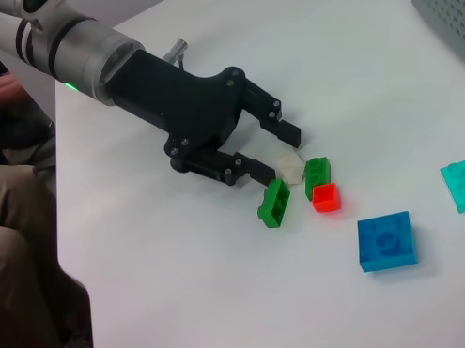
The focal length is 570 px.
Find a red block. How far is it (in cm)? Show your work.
Position in the image: (326, 198)
Opposite edges: (323, 184), (328, 211)
Apparent size = √((328 − 323)² + (211 − 184)²) = 27 px
Real size ≈ 1.8 cm
Distance = focal length × real size / apparent size = 570 × 1.8 / 27 = 38.0 cm
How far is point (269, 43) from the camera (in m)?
0.58
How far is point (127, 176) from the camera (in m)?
0.50
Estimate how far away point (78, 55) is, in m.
0.40
